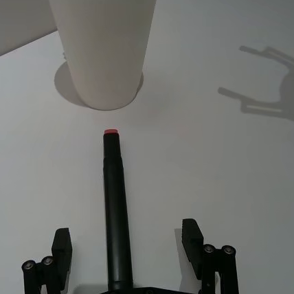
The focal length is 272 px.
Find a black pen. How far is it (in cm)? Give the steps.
Position in the image: (117, 209)
Opposite edges: (105, 210), (126, 209)
Apparent span = √((126 − 105)² + (210 − 209)²) = 21 px
Actual span ≈ 1.5 cm
Depth = focal length × actual span / apparent span = 272 × 1.5 / 21 = 19.4 cm
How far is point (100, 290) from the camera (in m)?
0.171
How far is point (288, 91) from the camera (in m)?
0.281
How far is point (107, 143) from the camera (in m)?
0.216
